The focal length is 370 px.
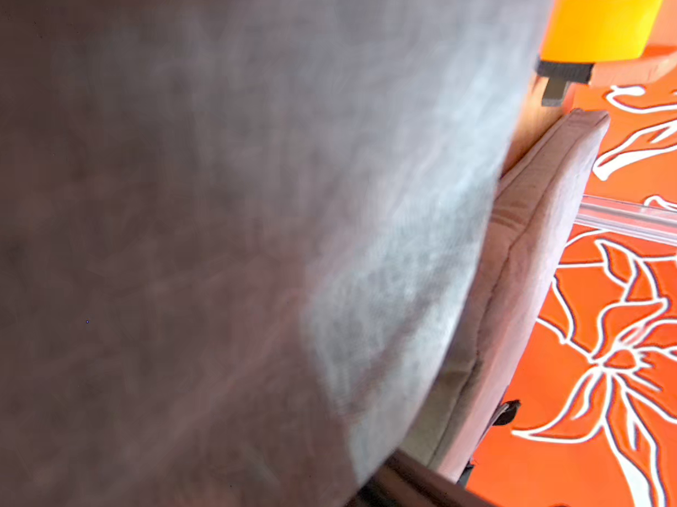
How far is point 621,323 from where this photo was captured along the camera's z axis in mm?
650

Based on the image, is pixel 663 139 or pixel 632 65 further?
pixel 663 139

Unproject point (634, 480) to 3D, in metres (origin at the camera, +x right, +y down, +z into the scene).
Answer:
(0.393, 0.293, 0.581)

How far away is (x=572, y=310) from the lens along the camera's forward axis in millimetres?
680

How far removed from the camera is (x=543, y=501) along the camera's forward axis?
23.76 inches

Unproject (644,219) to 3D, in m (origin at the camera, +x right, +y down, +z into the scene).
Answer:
(0.431, -0.044, 0.641)

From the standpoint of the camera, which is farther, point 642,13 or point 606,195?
point 606,195

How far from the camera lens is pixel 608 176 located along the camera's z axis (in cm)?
60.1

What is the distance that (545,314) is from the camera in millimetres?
692

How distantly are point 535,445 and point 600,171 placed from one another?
1.278ft

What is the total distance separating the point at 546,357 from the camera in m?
0.67

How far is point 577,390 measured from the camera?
2.107ft

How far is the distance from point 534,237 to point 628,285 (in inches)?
23.41

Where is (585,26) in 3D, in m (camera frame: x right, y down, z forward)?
(0.086, -0.076, 0.159)

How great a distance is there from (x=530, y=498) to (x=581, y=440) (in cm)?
11.1

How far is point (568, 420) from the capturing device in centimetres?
63.2

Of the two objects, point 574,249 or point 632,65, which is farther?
point 574,249

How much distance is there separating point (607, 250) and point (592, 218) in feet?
0.18

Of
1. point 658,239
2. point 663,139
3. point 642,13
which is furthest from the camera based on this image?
point 658,239

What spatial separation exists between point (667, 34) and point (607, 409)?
597mm

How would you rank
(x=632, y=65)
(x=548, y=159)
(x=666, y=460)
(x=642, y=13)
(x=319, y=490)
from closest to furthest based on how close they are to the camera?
(x=319, y=490), (x=642, y=13), (x=632, y=65), (x=548, y=159), (x=666, y=460)

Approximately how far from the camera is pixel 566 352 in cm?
66.4

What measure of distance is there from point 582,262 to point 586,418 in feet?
0.75
